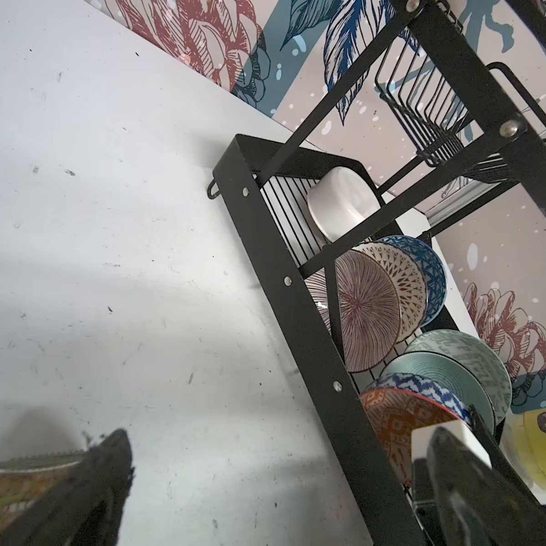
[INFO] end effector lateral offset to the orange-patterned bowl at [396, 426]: right: 99 mm
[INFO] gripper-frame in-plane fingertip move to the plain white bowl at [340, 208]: right: 85 mm, down: 30 mm
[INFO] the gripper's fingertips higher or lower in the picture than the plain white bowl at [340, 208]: lower
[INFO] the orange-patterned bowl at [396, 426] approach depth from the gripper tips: 109 mm
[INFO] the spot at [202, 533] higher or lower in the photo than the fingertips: lower
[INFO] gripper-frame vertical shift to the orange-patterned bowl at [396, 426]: down: 136 mm
